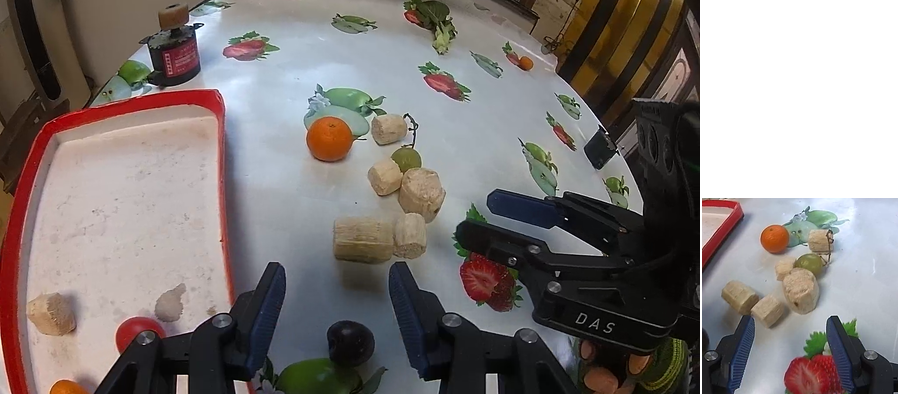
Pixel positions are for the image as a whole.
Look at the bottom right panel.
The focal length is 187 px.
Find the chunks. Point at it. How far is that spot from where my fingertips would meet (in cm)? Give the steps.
Where the fingertips would meet: at (790, 323), depth: about 12.9 cm
Chunks: at (768, 313), depth: about 16.3 cm
Ahead = object depth - fingertip depth = 16.3 - 12.9 = 3.4 cm
Right of the fingertips: about -2.0 cm
Down from the fingertips: about 0.1 cm
Total distance = sqrt(ahead^2 + right^2 + down^2) = sqrt(3.4^2 + (-2.0)^2 + 0.1^2) = 3.9 cm
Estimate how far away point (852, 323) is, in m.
0.16
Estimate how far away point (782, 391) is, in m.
0.14
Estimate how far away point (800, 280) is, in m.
0.17
